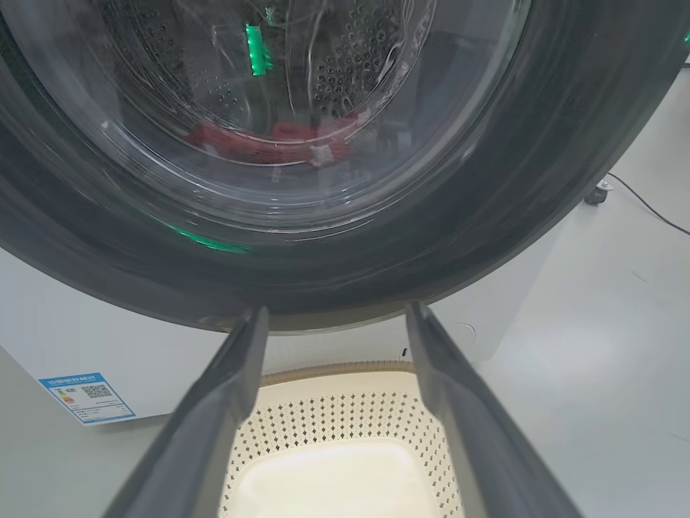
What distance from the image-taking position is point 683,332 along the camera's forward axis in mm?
618

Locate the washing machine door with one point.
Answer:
[52, 216]

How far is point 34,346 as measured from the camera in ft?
0.998

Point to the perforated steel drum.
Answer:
(361, 64)

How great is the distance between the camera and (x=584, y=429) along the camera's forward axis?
0.470 metres

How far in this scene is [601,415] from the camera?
0.487 m

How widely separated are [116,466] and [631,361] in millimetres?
745

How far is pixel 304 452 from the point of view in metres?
0.409

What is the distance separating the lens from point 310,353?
1.297ft

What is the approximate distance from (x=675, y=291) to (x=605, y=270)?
0.426 ft

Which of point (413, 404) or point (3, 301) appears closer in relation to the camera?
point (3, 301)

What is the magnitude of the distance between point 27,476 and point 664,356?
0.918 m

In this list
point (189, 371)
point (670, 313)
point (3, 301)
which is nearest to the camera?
point (3, 301)

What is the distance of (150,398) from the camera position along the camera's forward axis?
39.2cm

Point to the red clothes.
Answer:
(274,144)

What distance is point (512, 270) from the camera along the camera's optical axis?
37.9 centimetres

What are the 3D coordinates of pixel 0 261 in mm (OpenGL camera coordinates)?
(-257, -2, -243)

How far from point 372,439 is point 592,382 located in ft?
1.167

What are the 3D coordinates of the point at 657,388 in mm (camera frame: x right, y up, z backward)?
(466, -194, -526)

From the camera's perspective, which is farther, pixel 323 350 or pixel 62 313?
pixel 323 350
